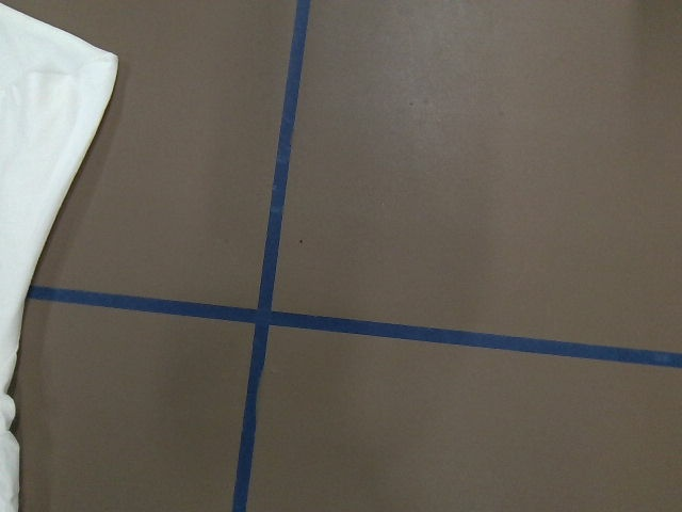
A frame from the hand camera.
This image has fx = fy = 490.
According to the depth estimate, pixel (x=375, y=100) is 36.7 cm from the camera.
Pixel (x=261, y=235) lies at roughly 36.0 cm from the camera.
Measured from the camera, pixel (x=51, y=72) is 37.6 cm away.
